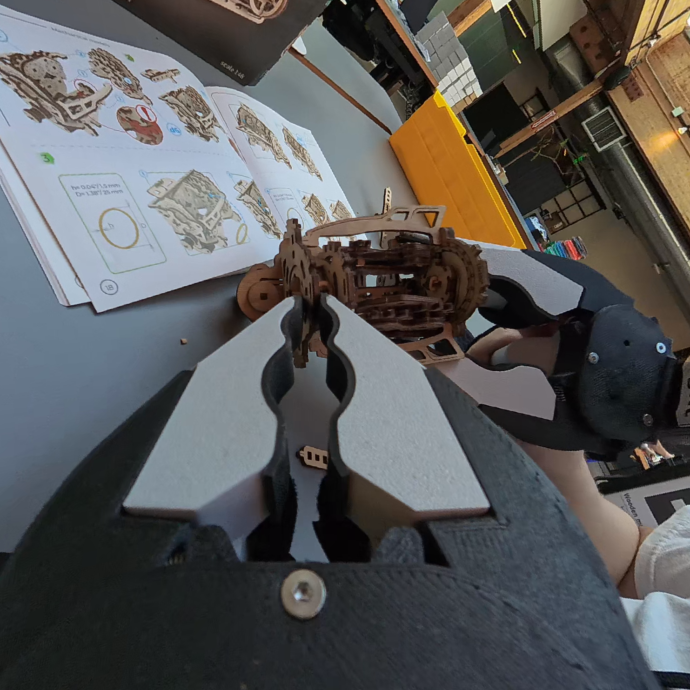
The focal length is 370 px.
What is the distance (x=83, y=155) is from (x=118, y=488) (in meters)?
0.15

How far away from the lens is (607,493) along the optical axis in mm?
888

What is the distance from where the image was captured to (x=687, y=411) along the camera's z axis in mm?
203

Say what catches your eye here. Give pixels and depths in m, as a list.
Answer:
- yellow bin [448, 176]: 0.613 m
- open instruction booklet [119, 157]: 0.161 m

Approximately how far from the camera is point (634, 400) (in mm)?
211

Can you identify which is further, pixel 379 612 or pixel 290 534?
pixel 290 534

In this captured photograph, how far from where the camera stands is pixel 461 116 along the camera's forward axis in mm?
3902

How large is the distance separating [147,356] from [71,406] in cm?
3.4

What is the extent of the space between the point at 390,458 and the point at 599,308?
0.20 metres

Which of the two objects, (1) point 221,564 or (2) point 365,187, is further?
(2) point 365,187

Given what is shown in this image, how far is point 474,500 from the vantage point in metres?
0.07

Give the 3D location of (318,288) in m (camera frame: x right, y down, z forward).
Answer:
(-0.011, -0.023, 0.146)

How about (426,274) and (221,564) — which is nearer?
(221,564)

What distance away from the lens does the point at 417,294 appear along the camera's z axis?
18.0cm

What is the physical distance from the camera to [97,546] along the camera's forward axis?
0.188 ft

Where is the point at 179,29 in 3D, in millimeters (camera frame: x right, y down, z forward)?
(-113, -214, 238)

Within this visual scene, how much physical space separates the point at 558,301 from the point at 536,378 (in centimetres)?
4.4

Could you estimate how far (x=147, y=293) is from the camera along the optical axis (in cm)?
15.2
